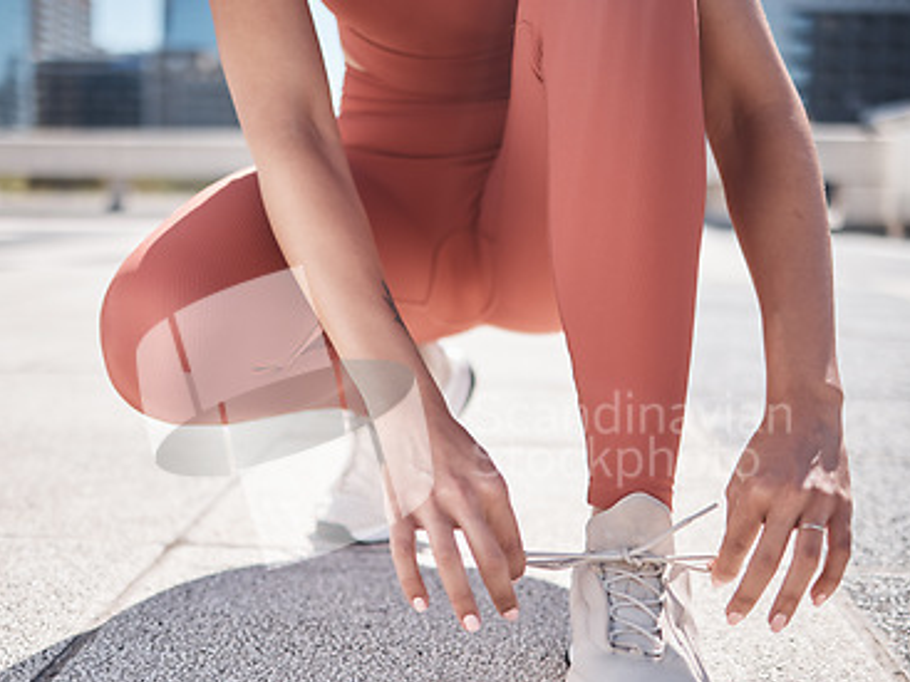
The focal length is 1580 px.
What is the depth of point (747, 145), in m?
1.172
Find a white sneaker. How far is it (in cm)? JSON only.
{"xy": [633, 646], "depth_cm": 106.7}
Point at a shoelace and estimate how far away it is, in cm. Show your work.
Position in the image: (638, 576)
Edges: (526, 564), (707, 569)
Apparent size = √((707 − 526)² + (569 − 564)²) = 181 px
Physical size ≈ 12.4 cm
Depth = focal length × physical size / apparent size = 1580 × 12.4 / 181 = 108.2 cm
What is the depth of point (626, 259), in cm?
106.0
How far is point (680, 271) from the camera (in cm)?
106.3
